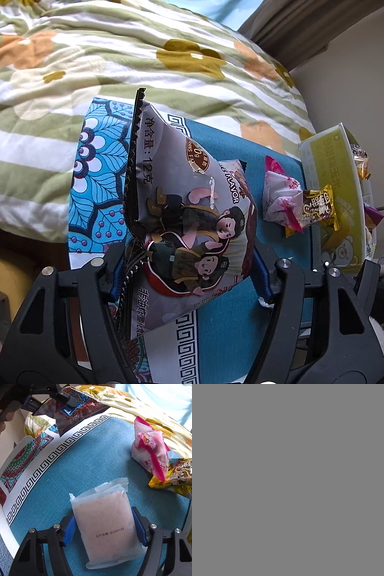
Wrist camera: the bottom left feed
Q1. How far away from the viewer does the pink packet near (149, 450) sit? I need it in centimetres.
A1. Approximately 11.0 centimetres.

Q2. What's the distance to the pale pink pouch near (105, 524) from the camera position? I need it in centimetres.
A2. It's roughly 8.1 centimetres from the lens.

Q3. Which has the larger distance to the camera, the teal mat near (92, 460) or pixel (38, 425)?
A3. pixel (38, 425)

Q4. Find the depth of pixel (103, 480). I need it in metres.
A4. Close to 0.127 metres.

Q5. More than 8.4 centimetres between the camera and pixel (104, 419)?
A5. yes

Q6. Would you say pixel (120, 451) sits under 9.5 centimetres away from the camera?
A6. no

